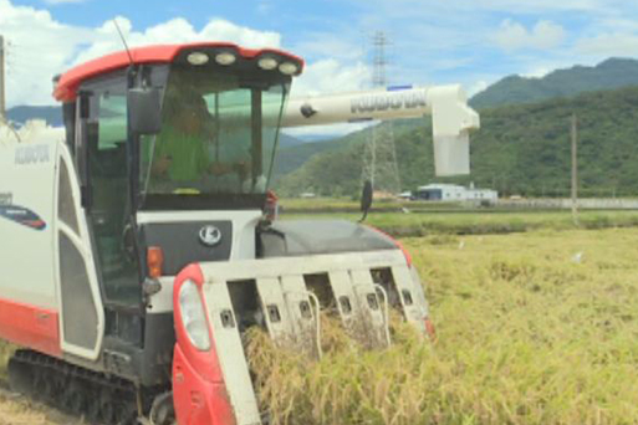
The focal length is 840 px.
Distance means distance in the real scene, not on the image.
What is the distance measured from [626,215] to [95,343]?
4269 centimetres

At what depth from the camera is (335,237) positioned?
255 inches

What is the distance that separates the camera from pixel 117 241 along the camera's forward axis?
250 inches

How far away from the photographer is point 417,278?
6.61 m

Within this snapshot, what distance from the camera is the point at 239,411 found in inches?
208

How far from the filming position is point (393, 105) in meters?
7.63

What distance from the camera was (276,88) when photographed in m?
6.64

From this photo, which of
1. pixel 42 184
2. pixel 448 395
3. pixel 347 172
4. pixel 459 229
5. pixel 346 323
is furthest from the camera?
pixel 347 172

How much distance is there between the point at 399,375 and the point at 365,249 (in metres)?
1.70

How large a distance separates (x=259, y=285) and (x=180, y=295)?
1.77 ft

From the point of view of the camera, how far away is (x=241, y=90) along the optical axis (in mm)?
6463

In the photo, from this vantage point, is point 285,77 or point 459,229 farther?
point 459,229

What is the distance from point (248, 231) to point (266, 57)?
1.32 metres

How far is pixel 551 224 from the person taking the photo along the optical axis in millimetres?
40235

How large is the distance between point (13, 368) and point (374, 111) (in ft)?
14.0

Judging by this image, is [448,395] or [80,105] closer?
[448,395]

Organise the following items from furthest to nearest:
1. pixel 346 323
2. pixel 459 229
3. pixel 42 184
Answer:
pixel 459 229 > pixel 42 184 > pixel 346 323

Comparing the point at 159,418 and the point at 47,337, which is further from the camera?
the point at 47,337

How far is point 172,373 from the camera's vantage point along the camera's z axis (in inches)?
228

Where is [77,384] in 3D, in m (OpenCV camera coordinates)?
(-2.04, 1.46, 7.25)

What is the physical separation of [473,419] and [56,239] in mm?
3908

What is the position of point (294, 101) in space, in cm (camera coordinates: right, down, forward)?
(-23, -106, 809)

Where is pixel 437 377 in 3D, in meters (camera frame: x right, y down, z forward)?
(0.69, 0.96, 4.88)
